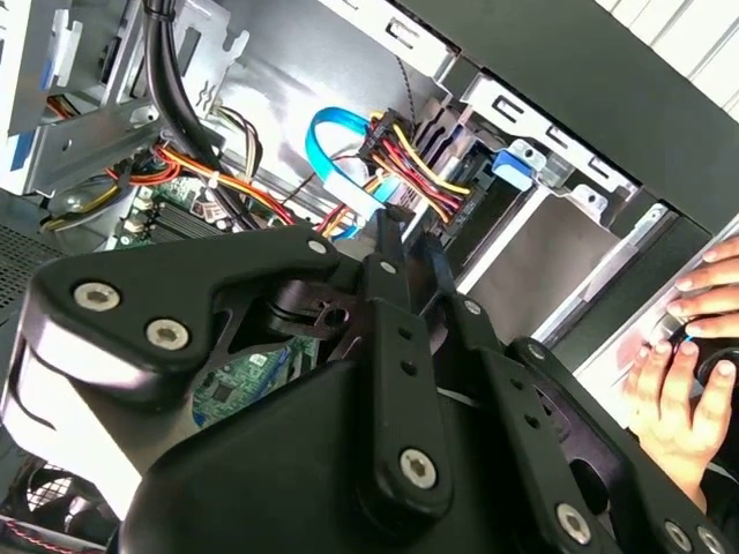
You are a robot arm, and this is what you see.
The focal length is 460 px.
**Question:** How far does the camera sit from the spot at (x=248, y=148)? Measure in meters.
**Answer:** Approximately 0.281 metres

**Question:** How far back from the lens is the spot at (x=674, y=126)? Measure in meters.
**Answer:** Approximately 0.167 metres

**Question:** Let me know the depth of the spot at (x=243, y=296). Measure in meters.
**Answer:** Approximately 0.093 metres

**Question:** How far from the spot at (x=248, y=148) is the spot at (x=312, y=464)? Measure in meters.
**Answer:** Approximately 0.248 metres

